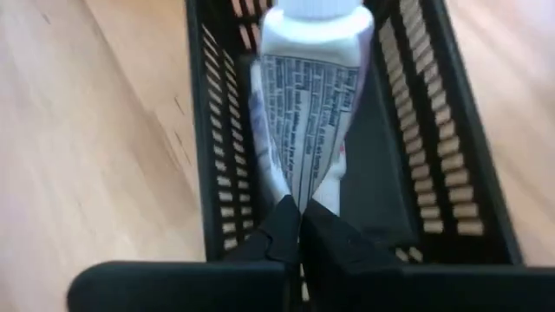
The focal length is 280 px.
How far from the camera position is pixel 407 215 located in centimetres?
15.0

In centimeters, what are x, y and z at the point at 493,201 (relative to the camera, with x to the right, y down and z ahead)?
(8.1, 1.6, 10.3)

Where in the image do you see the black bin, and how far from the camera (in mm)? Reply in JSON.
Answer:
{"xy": [438, 130], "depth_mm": 126}

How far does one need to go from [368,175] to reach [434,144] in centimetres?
3.9

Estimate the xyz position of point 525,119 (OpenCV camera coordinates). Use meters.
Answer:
(0.142, -0.022, 0.159)

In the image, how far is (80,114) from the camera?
0.187 meters

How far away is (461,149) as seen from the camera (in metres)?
0.114

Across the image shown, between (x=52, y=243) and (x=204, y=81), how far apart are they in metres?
0.144

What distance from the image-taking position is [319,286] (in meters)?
0.078

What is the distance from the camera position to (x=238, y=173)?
141 mm

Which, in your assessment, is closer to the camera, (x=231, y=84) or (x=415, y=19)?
(x=415, y=19)

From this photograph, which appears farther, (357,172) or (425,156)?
(357,172)

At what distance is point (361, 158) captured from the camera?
16.0 centimetres

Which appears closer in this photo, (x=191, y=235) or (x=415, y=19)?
(x=415, y=19)

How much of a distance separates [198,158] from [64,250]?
0.124m

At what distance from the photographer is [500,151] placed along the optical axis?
0.514ft

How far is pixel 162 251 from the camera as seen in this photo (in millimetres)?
164

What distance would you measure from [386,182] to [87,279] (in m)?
0.148
